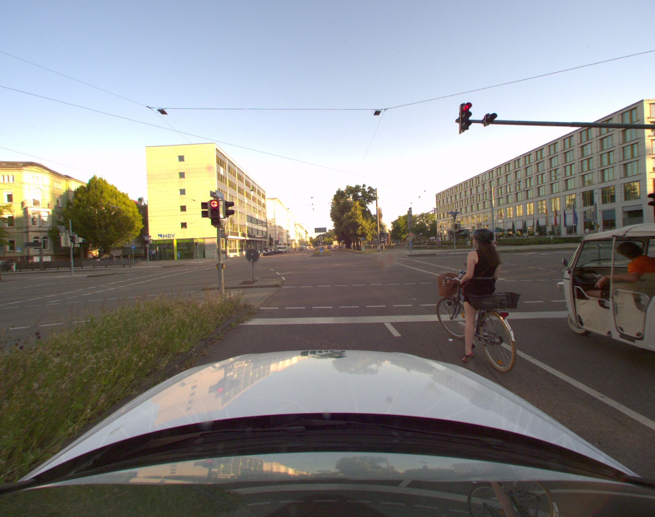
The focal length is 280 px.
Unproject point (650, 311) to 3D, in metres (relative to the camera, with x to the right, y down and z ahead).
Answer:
(3.63, 0.58, 3.26)

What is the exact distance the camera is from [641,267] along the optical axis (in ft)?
12.4

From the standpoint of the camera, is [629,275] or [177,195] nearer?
[629,275]

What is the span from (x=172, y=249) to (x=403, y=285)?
4943 cm

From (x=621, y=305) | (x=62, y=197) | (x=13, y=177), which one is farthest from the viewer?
(x=62, y=197)

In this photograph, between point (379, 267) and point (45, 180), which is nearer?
point (379, 267)

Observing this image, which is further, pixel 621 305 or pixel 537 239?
pixel 537 239

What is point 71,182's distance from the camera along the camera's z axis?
50308 mm

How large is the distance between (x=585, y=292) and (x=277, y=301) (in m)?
6.58

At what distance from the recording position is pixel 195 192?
5309 centimetres

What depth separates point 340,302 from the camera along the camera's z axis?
25.3 feet

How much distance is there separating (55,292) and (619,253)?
20.0 meters

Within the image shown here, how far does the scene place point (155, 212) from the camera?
53338 millimetres

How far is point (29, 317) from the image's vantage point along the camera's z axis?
7.87 m

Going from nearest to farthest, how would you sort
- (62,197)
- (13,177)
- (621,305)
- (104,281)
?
(621,305) → (104,281) → (13,177) → (62,197)

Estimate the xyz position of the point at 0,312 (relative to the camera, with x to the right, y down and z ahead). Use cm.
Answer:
(-1096, 177, 895)

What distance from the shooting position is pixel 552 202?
213 feet

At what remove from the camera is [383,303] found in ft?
24.3

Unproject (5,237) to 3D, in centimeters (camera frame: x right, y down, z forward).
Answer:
(-5083, -316, 4168)

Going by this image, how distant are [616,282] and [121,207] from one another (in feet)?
200

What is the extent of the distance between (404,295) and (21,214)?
208 feet

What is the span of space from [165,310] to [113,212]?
2129 inches

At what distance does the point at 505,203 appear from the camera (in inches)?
3178
